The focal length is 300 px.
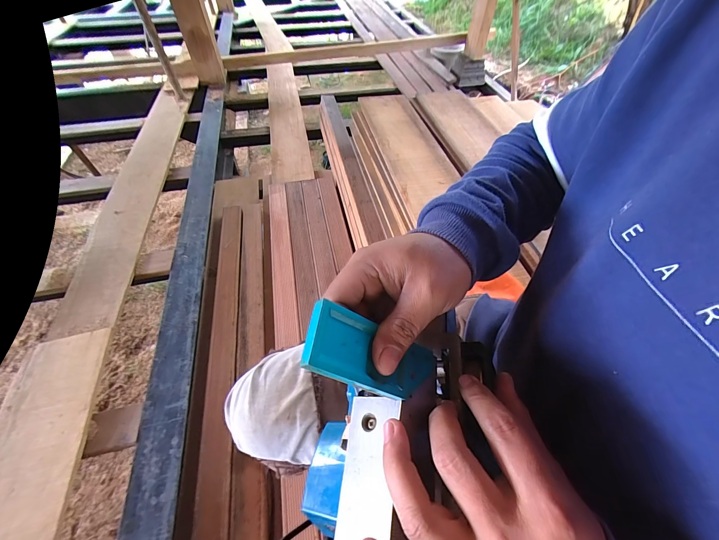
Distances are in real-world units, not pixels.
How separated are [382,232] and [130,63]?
2.225 metres

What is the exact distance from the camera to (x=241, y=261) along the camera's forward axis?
107.5cm

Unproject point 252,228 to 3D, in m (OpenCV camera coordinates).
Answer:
(-0.420, -0.162, 1.191)

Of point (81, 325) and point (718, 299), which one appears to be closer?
point (718, 299)

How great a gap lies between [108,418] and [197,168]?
3.571 ft

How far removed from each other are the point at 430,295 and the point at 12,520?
2.943ft

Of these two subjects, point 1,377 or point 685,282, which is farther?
point 1,377

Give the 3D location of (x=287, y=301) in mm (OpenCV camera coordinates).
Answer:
(-221, 98, 928)

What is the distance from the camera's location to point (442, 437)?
16.9 cm

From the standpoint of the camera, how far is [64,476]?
609 millimetres

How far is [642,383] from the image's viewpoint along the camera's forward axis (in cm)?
18.6

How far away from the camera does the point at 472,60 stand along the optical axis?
202.1 cm

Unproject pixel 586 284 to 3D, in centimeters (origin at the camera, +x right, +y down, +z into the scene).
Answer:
(15.9, 1.0, 21.2)

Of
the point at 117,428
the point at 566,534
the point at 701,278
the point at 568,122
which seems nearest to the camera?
the point at 566,534

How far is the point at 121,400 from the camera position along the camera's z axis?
160.6cm

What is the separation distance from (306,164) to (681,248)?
4.853 feet

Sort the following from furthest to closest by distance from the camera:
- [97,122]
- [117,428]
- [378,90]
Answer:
1. [378,90]
2. [97,122]
3. [117,428]

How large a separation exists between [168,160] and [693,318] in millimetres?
1719

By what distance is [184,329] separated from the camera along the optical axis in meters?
0.834

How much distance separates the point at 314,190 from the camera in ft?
4.319

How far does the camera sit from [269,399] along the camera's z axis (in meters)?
0.317

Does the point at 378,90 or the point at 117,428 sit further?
the point at 378,90

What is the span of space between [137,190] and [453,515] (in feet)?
5.030
